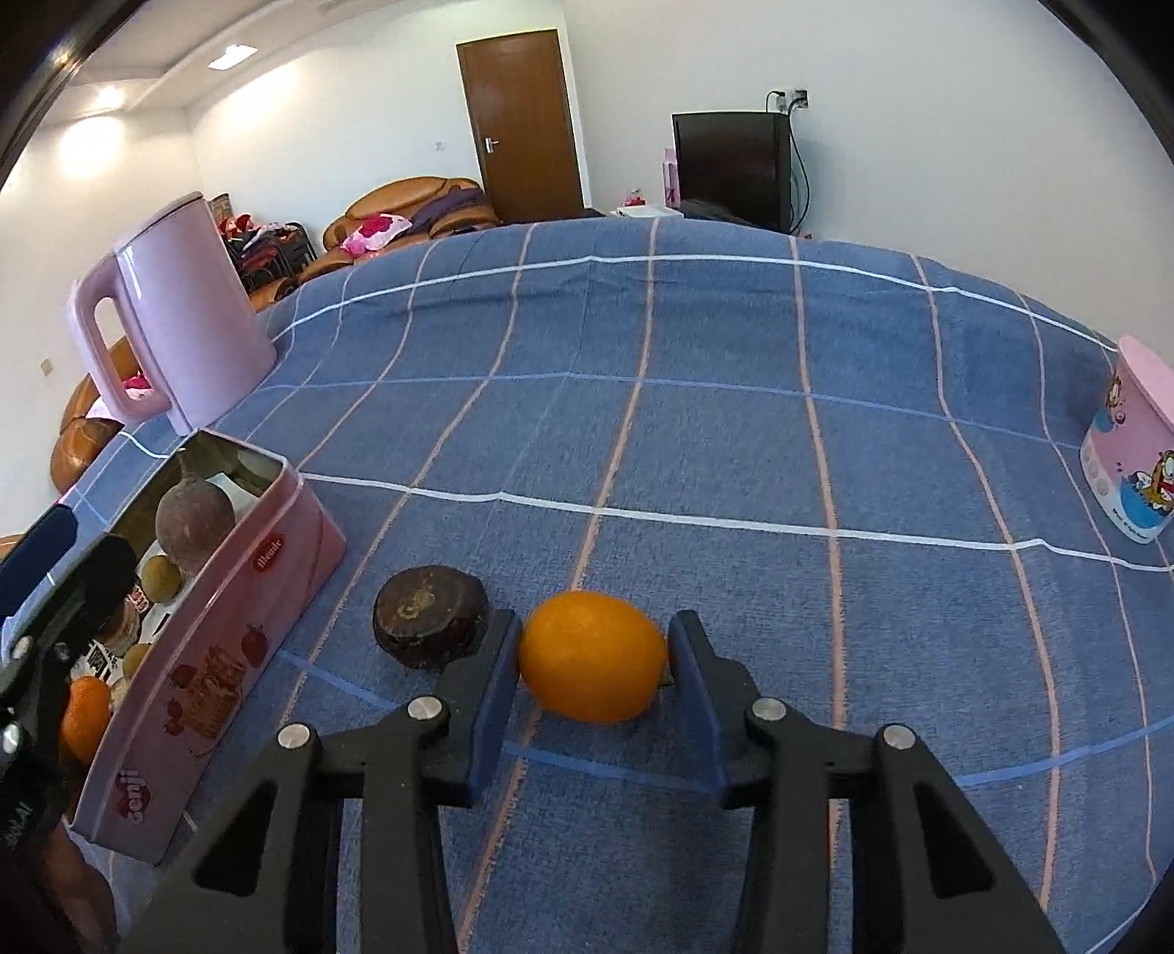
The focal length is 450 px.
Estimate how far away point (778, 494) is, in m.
0.17
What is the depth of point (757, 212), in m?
1.22
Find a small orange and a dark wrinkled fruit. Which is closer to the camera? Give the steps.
Small orange: at (593, 656), depth: about 10.3 cm
Dark wrinkled fruit: at (429, 615), depth: about 12.4 cm
Comparison: 10.3 < 12.4
Closer: small orange
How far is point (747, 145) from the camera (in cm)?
107.1
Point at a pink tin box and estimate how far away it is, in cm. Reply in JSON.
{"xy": [243, 638], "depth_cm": 12.7}
